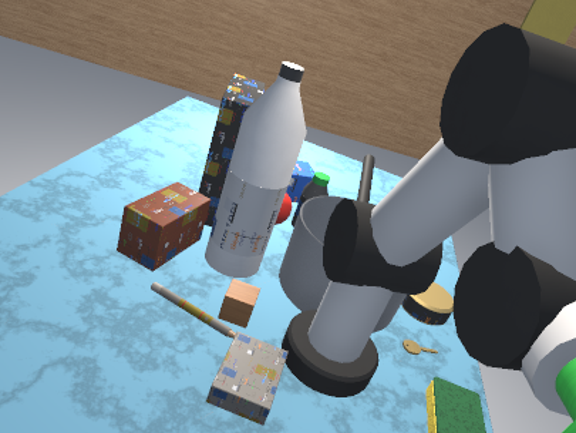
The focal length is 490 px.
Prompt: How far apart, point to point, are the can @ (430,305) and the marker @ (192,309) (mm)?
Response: 371

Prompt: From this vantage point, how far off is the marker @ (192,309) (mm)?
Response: 627

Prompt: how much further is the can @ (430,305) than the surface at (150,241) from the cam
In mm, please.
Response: 100

